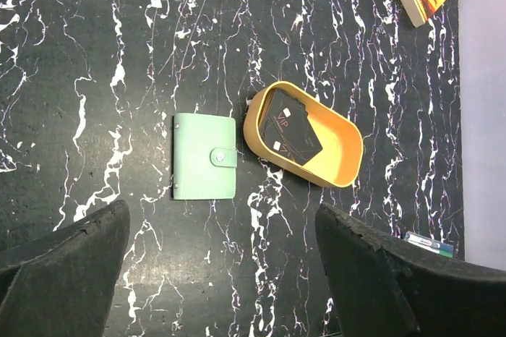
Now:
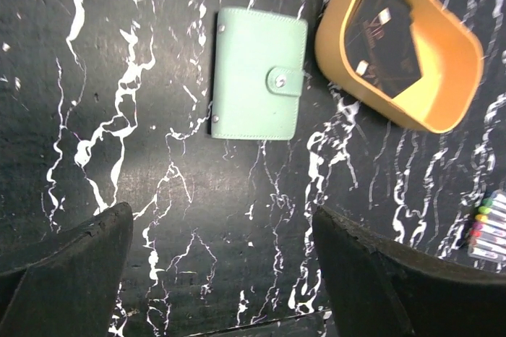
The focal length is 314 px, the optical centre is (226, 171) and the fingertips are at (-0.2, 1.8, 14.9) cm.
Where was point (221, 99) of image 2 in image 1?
[179, 171]
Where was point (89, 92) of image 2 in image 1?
[87, 172]
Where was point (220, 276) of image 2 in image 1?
[187, 313]
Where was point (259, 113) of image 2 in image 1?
[207, 180]
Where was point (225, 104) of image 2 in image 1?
[182, 175]
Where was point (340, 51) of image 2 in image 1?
[258, 135]
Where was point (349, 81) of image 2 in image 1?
[270, 155]
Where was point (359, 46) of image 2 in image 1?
[272, 131]
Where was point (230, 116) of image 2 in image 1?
[187, 183]
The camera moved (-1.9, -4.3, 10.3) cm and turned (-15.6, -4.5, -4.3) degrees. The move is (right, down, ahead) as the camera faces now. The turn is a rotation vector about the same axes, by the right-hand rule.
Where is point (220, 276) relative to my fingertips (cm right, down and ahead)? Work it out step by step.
Match in image 1: (187, 313)
Lens distortion: small
Corrected for the turn = (187, 313) rotated by (15.6, 4.5, 4.3) degrees = (207, 217)
Shift in y = 217 - 276 = -59 px
Pixels from centre = 217 - 171 = 46 px
Depth = (focal length · move down - pixels from centre · move ahead) / shift = (314 · (-4.3) - 46 · 10.3) / (-59) = (-1350.2 - 473.8) / (-59) = -1824 / (-59) = 30.9 cm
Right of the camera = (x - centre x) · depth / focal length = (220 - 226) · 30.9 / 314 = -0.6 cm
Down from the camera = (y - centre y) · depth / focal length = (276 - 171) · 30.9 / 314 = 10.3 cm
From the fingertips = (right, down, depth) - fingertips = (-0.6, 10.3, 30.9) - (-0.2, 1.8, 14.9) = (-0.4, 8.5, 16.0) cm
Would closing now pinch that exact spot? no
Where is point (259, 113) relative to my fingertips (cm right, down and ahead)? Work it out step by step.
Match in image 1: (207, 180)
Lens distortion: small
Corrected for the turn = (207, 180) rotated by (15.6, 4.5, 4.3) degrees = (234, 92)
Shift in x = 234 - 259 = -25 px
Pixels from centre = 234 - 226 = 8 px
Depth = (focal length · move right - pixels from centre · move ahead) / shift = (314 · (-1.9) - 8 · 10.3) / (-25) = (-596.6 - 82.4) / (-25) = -679 / (-25) = 27.2 cm
Right of the camera = (x - centre x) · depth / focal length = (259 - 226) · 27.2 / 314 = 2.9 cm
Down from the camera = (y - centre y) · depth / focal length = (113 - 171) · 27.2 / 314 = -5.0 cm
From the fingertips = (right, down, depth) - fingertips = (2.9, -5.0, 27.2) - (-0.2, 1.8, 14.9) = (3.1, -6.8, 12.3) cm
Would closing now pinch that exact spot? no
